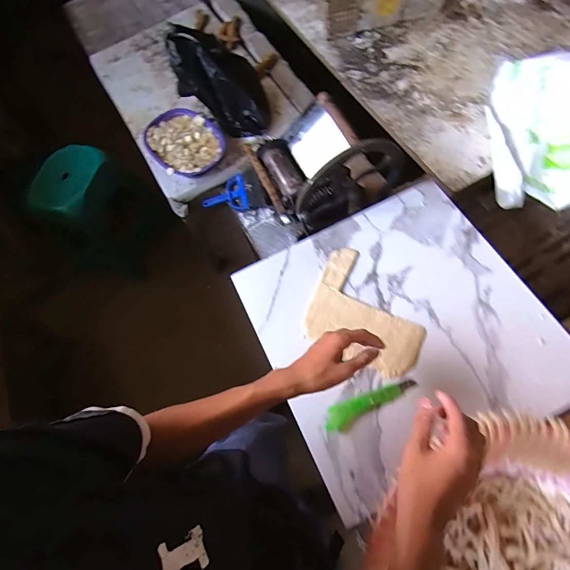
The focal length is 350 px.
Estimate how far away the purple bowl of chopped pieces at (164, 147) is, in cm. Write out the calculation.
Opposite edges: (155, 118), (215, 166)
Actual span parallel to the image plane ~ 26.3 cm
Span in pixels = sqrt((215 - 155)**2 + (166 - 118)**2) = 77 px
Depth = focal length * actual span / span in pixels = 350 * 26.3 / 77 = 119.5 cm
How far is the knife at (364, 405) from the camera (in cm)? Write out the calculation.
Opposite edges: (327, 431), (410, 378)
Actual span parallel to the image plane ~ 17.2 cm
Span in pixels = sqrt((410 - 327)**2 + (431 - 378)**2) = 98 px
Depth = focal length * actual span / span in pixels = 350 * 17.2 / 98 = 61.4 cm
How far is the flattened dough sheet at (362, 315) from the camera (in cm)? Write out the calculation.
Opposite edges: (315, 288), (422, 344)
Actual span parallel to the image plane ~ 23.4 cm
Span in pixels = sqrt((422 - 315)**2 + (344 - 288)**2) = 121 px
Depth = focal length * actual span / span in pixels = 350 * 23.4 / 121 = 67.7 cm
